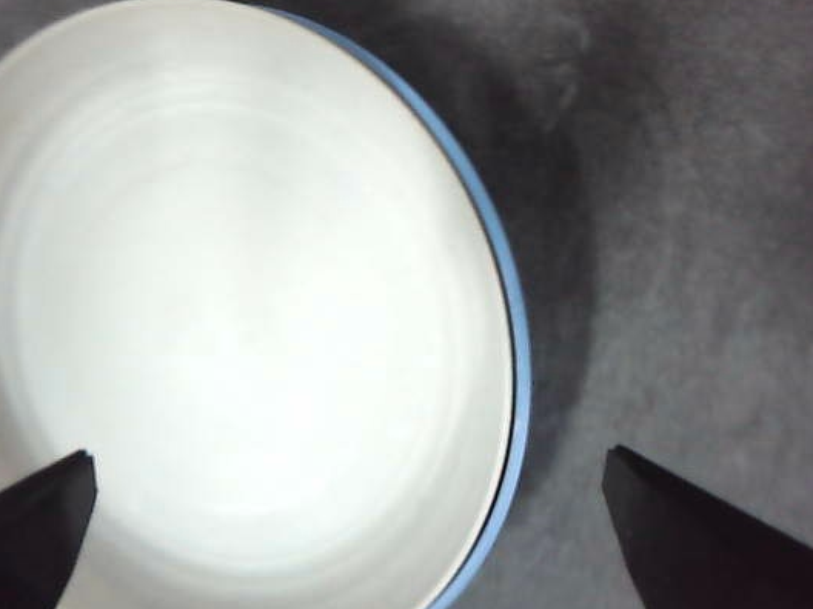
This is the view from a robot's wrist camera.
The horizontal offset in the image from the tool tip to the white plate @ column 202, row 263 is 5.0 centimeters left.
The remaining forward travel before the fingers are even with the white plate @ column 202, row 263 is 11.9 centimeters.
